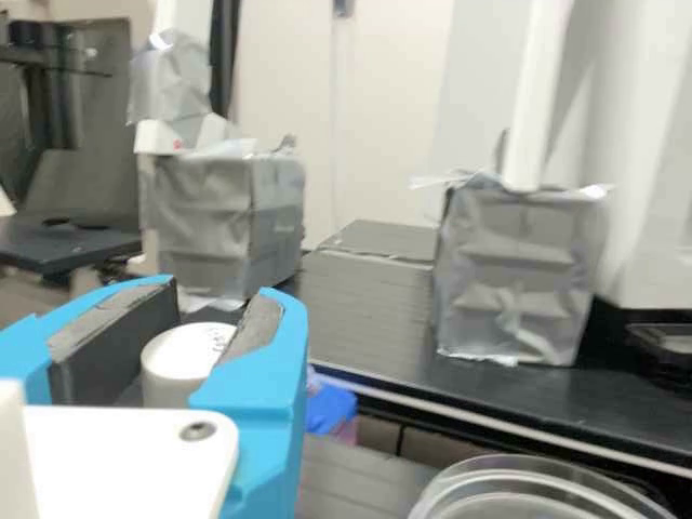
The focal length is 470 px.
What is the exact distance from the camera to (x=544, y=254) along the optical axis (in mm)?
295

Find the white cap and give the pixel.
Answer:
[178, 364]

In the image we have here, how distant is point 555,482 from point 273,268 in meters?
0.283

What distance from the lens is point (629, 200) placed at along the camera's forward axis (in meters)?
0.302

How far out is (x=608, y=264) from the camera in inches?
12.37

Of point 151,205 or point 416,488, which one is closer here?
point 416,488

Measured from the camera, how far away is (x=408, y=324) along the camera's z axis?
365 millimetres

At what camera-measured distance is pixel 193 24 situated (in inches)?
14.27

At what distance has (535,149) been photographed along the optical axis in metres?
0.282

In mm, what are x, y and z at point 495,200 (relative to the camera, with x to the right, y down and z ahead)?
(89, -36, 289)

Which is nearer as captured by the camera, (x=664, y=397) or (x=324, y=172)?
(x=664, y=397)

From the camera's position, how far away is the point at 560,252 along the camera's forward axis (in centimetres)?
29.3

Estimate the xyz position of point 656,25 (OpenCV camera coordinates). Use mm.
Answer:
(183, -140, 284)

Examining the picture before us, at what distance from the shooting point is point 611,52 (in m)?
0.321

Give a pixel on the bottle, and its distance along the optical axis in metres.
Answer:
[333, 411], 0.267 metres

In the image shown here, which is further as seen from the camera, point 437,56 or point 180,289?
point 437,56

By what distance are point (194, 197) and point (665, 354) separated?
1.107ft

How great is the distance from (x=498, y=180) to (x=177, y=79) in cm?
24.7

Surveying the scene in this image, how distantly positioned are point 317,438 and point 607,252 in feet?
0.750
